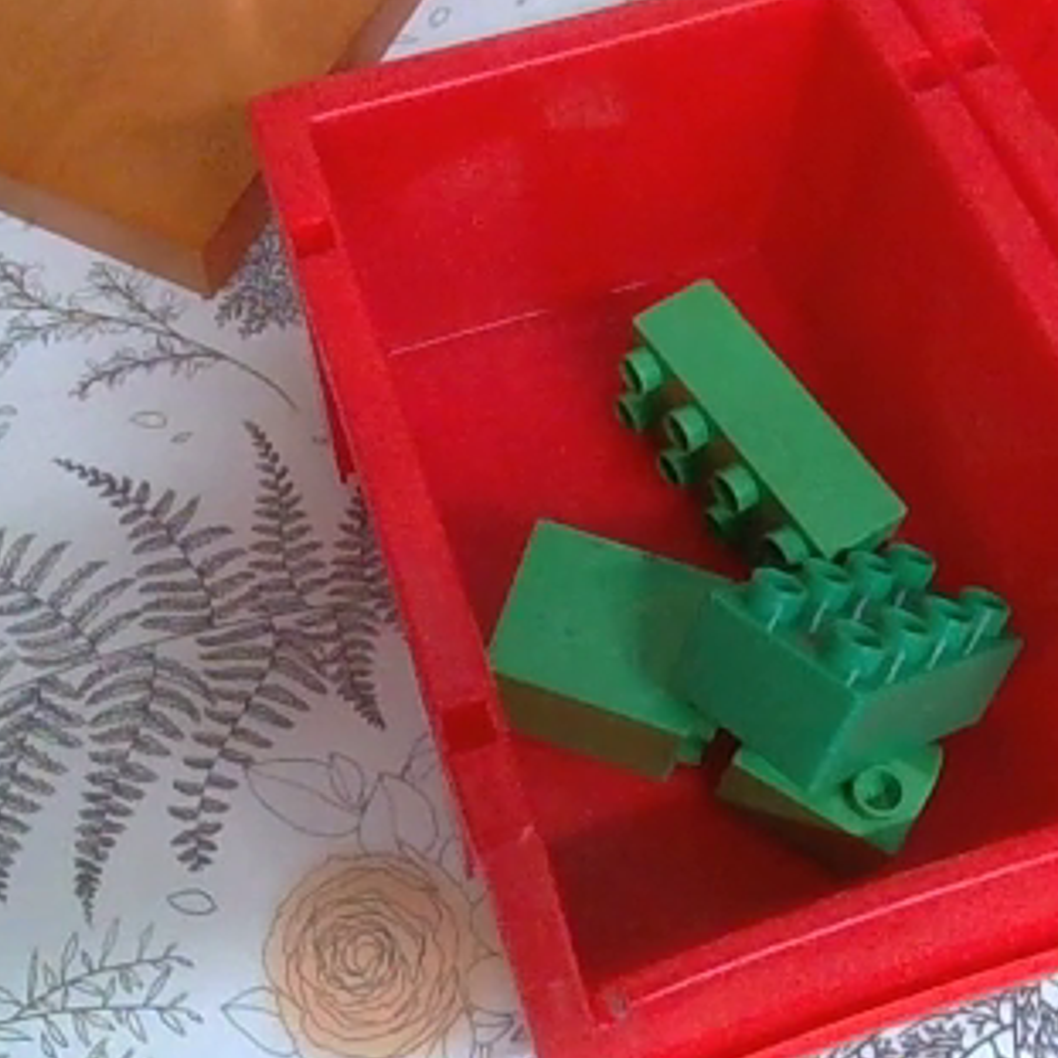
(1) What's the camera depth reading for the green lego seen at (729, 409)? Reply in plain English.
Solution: Depth: 0.257m.
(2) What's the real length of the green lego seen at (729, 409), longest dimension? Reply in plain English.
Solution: It measures roughly 0.062m.
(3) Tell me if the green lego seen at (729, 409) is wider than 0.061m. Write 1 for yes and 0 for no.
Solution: 0
